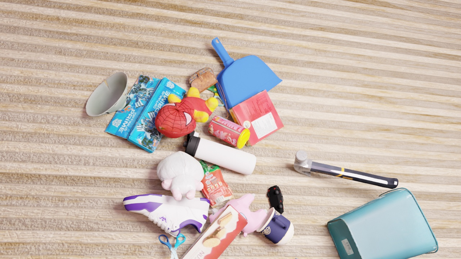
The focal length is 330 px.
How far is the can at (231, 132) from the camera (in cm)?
105.7
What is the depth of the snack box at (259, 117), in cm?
110.7
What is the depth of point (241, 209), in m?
0.949
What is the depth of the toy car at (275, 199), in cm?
103.7
